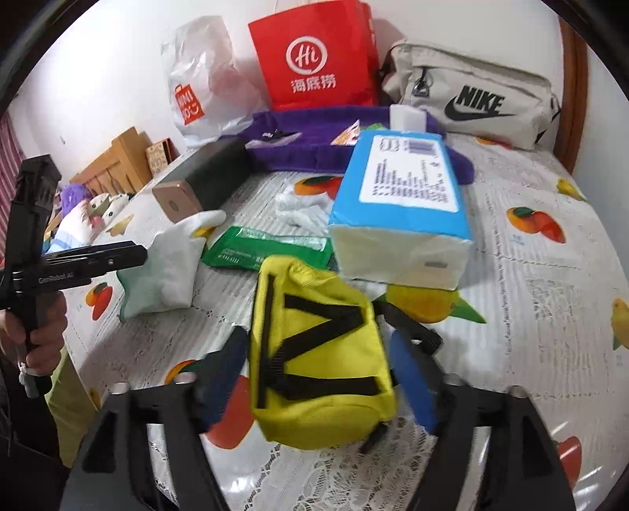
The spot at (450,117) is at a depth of 321 mm.
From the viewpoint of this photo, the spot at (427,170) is 159 mm away.
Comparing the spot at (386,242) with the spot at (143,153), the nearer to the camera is the spot at (386,242).
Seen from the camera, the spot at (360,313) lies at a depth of 138 mm.
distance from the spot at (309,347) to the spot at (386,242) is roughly 74 mm
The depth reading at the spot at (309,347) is 122 mm.
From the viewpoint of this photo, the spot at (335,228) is 142 mm away.
